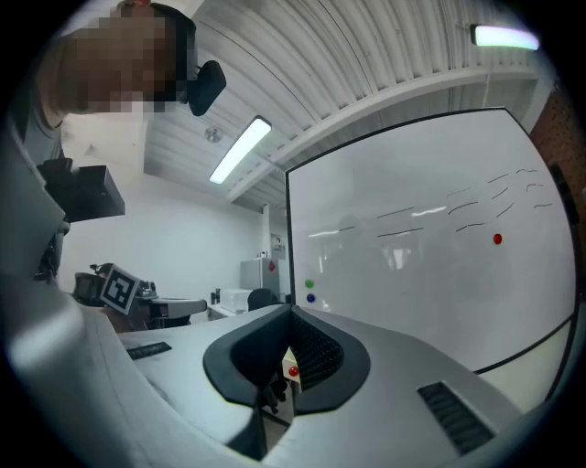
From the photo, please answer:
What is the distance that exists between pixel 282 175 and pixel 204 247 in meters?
1.940

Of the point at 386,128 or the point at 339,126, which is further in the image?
the point at 339,126

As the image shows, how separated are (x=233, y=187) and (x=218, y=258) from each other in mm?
1433

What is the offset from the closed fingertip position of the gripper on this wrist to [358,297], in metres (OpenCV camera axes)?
(0.200, 0.139, 0.267)

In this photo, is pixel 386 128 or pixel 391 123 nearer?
pixel 386 128

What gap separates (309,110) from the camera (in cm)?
133.4

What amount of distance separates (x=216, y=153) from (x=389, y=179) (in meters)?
2.277

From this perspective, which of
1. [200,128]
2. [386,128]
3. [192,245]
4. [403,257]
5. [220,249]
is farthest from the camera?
[220,249]

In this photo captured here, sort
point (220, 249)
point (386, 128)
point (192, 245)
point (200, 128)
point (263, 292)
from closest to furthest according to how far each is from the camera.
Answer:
1. point (386, 128)
2. point (263, 292)
3. point (200, 128)
4. point (192, 245)
5. point (220, 249)

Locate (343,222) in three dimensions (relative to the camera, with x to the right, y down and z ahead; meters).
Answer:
(0.168, -0.038, 0.454)

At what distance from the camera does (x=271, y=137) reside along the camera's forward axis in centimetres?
168.2

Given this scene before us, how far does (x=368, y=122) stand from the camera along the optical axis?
4.802ft

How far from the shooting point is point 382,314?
1.058 ft

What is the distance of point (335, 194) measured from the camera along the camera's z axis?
49.5 centimetres

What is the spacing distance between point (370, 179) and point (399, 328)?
477 millimetres

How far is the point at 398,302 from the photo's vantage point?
307 mm

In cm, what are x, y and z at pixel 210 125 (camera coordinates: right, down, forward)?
(-89.6, -115.5, 111.4)

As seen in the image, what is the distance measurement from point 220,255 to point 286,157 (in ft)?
6.678

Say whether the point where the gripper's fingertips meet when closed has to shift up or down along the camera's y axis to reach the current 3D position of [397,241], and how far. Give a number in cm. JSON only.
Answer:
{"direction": "up", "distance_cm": 3.0}

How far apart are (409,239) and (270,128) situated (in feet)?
4.753

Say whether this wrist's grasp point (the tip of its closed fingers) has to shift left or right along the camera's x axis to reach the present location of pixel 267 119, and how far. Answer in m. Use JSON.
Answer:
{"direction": "left", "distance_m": 0.321}

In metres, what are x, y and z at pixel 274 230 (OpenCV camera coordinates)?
(-0.486, -0.073, 3.321)

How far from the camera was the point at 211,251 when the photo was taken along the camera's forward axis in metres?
2.272

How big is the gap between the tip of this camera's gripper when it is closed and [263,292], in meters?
1.082

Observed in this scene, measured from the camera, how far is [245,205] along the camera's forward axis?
3099 mm

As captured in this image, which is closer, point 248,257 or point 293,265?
point 293,265

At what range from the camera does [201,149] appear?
64.21 inches
